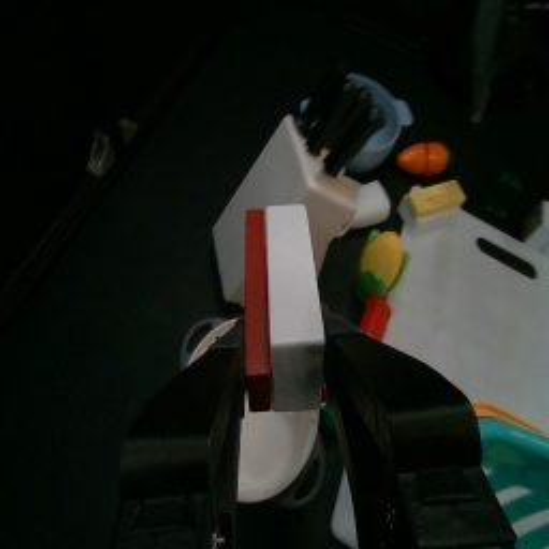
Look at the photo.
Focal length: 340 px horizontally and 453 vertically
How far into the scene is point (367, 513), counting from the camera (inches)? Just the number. 3.9
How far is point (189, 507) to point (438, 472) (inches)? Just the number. 2.1
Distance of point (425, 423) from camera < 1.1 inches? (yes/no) No.
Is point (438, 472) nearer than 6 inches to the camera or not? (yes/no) Yes.
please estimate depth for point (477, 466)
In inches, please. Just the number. 2.9
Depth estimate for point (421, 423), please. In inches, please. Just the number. 2.9
